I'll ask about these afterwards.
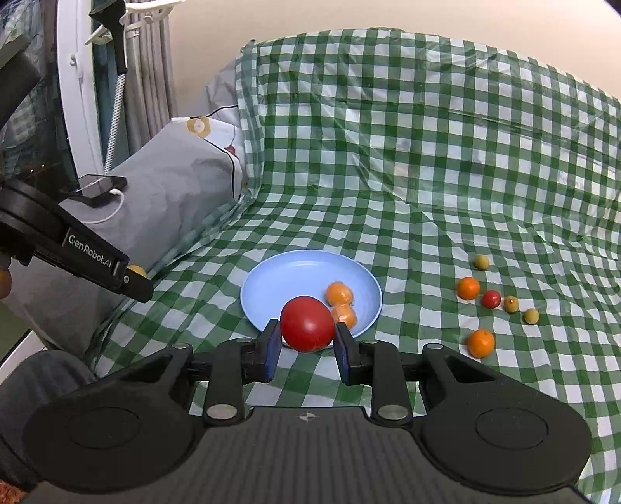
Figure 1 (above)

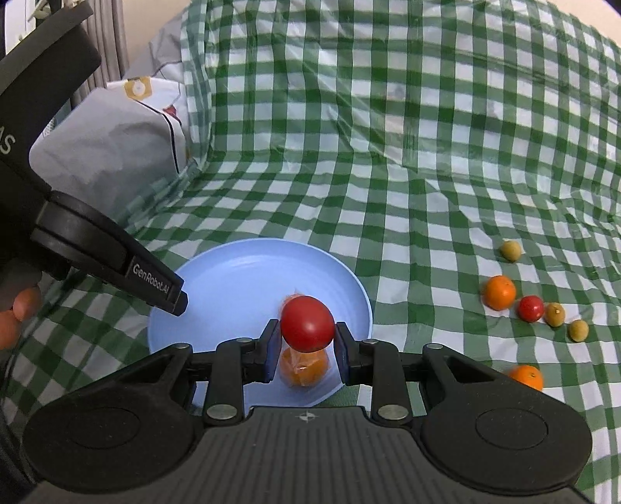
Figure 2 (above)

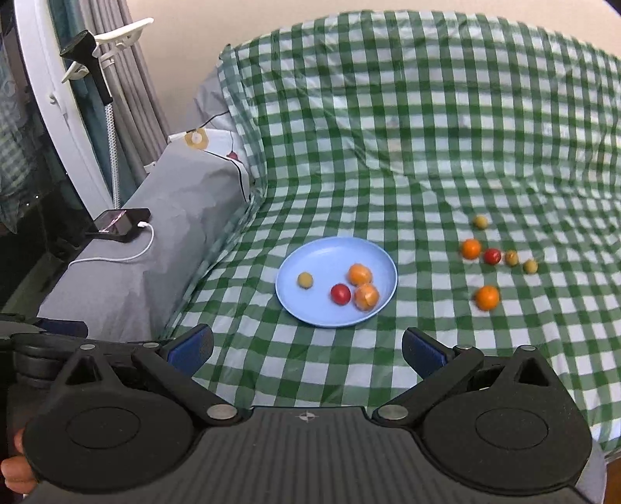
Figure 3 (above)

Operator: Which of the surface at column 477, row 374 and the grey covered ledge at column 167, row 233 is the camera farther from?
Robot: the grey covered ledge at column 167, row 233
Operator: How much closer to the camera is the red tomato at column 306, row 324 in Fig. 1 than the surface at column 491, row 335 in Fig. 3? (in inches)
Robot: 8.5 inches
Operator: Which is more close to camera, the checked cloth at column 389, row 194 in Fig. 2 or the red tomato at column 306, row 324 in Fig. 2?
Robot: the red tomato
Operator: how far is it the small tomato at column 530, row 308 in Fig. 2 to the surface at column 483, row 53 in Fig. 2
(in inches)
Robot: about 16.7 inches
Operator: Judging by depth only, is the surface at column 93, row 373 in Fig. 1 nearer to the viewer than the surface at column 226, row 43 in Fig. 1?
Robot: yes
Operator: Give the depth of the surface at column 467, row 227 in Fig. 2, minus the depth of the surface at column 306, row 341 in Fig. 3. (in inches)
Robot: -2.2 inches
